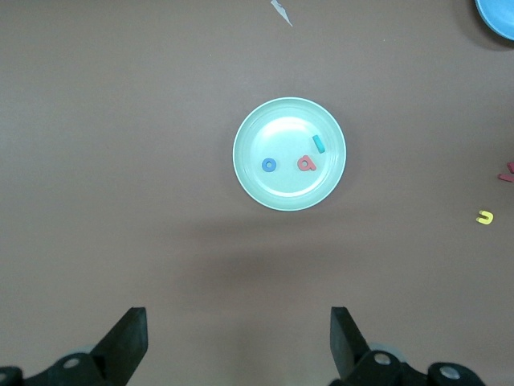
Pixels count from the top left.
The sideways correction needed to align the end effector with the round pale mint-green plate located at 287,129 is 6.0 cm to the right.
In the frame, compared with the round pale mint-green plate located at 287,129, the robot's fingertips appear lower.
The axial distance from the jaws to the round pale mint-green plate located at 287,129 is 40.4 cm.
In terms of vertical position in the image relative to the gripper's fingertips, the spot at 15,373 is further down.
